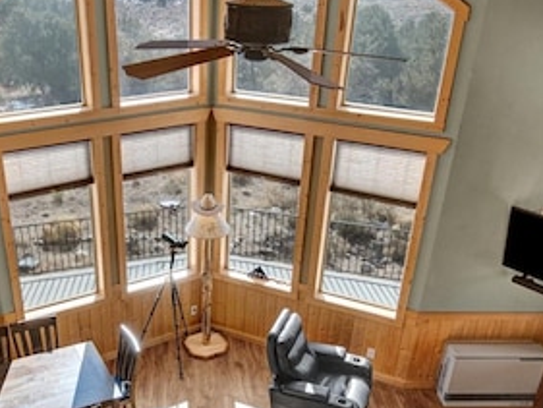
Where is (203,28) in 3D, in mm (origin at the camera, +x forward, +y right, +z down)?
(6370, -699, -1717)

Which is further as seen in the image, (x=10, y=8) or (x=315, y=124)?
(x=315, y=124)

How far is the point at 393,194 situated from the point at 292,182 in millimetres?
1014

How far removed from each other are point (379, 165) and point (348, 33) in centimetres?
125

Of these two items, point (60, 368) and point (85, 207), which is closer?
point (60, 368)

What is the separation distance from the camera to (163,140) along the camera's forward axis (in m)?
6.52

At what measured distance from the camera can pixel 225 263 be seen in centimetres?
724

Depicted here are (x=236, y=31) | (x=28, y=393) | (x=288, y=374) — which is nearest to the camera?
(x=236, y=31)

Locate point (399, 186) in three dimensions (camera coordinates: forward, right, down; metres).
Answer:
(6.30, 1.19, -0.14)

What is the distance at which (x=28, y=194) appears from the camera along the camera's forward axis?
18.8ft

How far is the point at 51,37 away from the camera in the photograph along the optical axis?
220 inches

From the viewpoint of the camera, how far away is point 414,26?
5877 millimetres

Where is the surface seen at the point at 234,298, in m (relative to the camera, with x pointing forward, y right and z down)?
(7.24, -0.44, 1.11)

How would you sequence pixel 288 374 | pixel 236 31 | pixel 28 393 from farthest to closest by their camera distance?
pixel 288 374
pixel 28 393
pixel 236 31

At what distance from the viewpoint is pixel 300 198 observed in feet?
21.7

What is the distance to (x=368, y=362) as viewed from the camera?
245 inches

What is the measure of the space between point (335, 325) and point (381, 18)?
310 centimetres

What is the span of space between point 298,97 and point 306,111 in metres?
0.20

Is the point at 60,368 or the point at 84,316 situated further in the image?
the point at 84,316

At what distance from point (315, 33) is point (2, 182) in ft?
10.6

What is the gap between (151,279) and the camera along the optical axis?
6896 millimetres

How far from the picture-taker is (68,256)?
625 centimetres

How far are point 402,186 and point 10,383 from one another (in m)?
4.03
